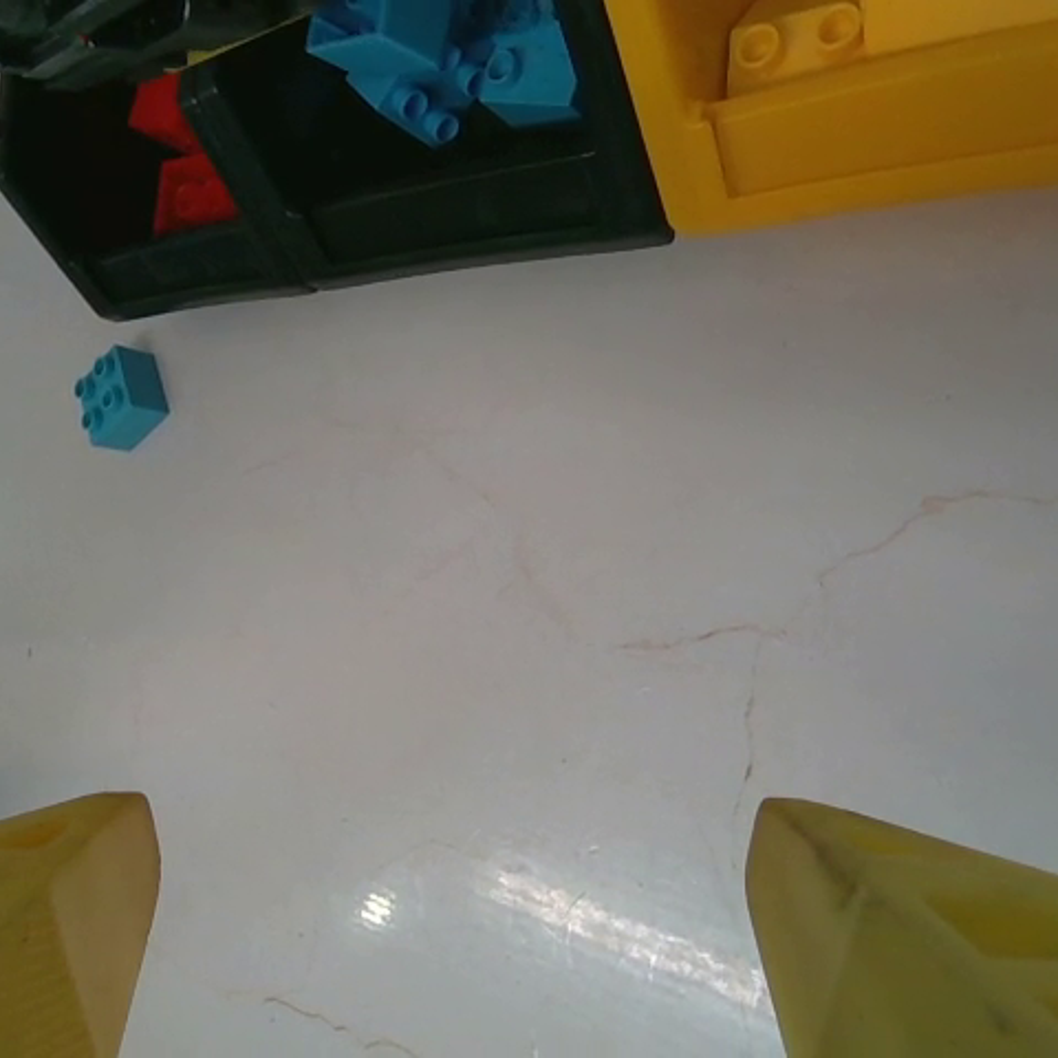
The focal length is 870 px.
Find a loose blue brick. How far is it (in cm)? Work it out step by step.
Location: (124, 397)
Edge pixels: (109, 352), (133, 448)
Apparent size = √((133 − 109)² + (448 − 352)²) = 99 px
True size ≈ 4.1 cm
Depth = focal length × true size / apparent size = 870 × 4.1 / 99 = 36.0 cm
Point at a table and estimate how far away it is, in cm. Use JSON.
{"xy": [622, 552], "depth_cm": 23.6}
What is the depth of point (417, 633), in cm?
27.8
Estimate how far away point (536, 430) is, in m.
0.256
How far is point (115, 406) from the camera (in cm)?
35.4
